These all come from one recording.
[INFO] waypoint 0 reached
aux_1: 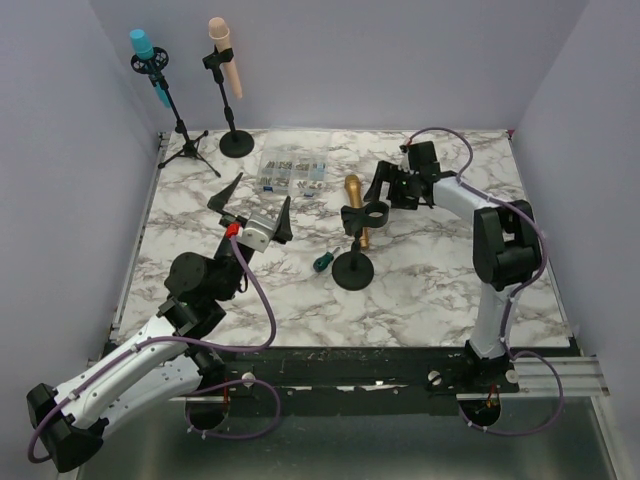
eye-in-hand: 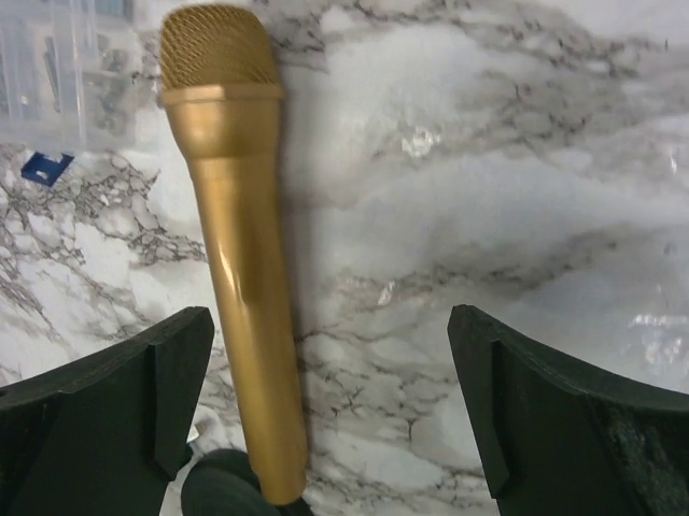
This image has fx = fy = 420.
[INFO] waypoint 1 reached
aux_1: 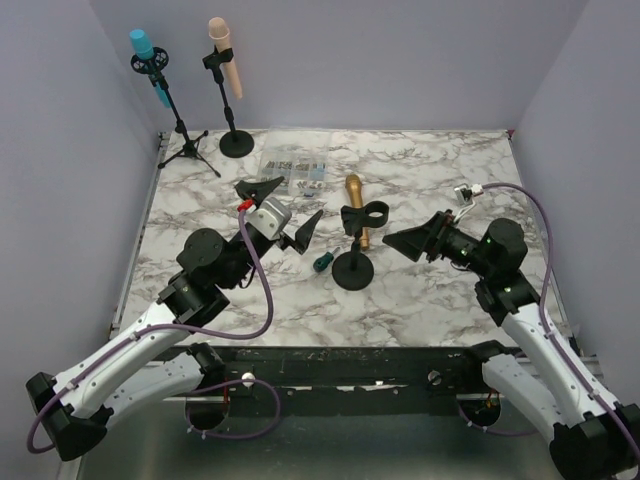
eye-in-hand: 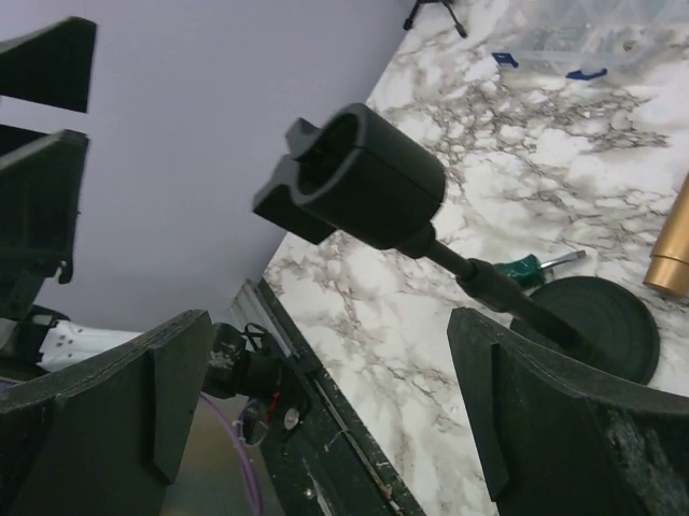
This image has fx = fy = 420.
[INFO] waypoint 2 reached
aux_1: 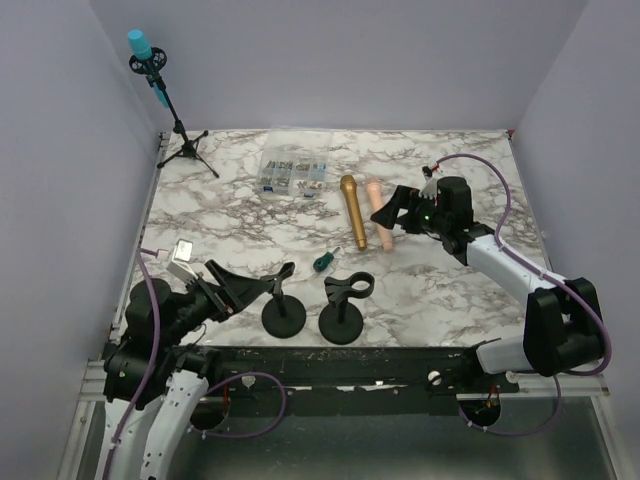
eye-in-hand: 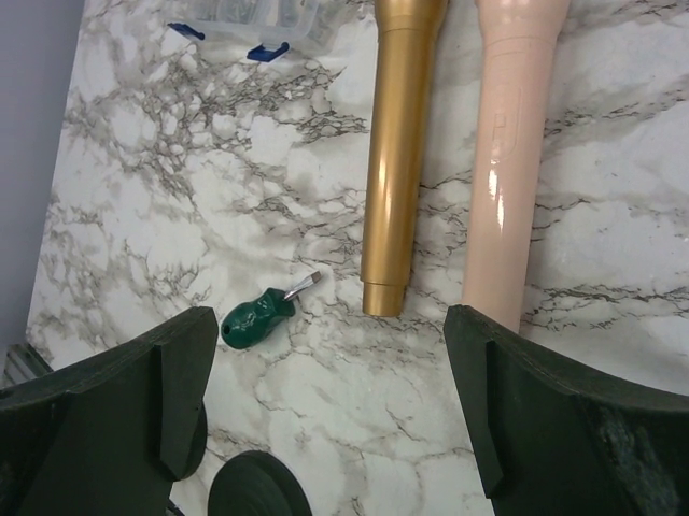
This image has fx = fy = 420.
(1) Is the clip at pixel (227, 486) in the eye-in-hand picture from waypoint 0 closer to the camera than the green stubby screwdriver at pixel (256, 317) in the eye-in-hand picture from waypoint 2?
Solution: yes
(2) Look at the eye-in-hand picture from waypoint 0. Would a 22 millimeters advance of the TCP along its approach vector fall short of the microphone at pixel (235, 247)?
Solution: yes
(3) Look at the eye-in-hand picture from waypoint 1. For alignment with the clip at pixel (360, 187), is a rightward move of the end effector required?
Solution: yes
